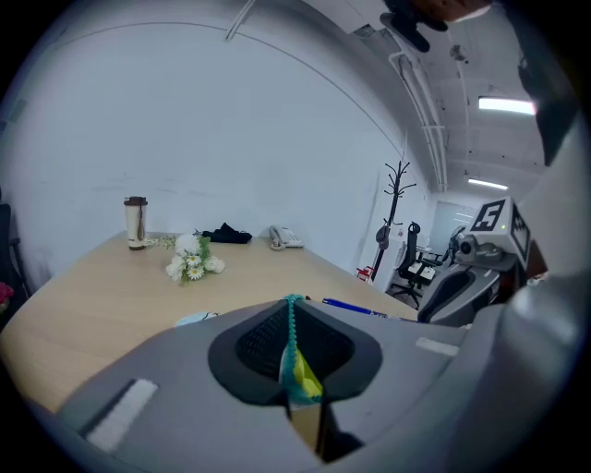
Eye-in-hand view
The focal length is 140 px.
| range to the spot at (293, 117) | 80 centimeters |
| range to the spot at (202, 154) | 60 centimeters |
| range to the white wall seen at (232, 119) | 62 centimeters |
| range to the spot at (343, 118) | 103 centimeters |
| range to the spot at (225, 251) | 55 centimeters |
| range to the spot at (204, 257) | 35 centimeters |
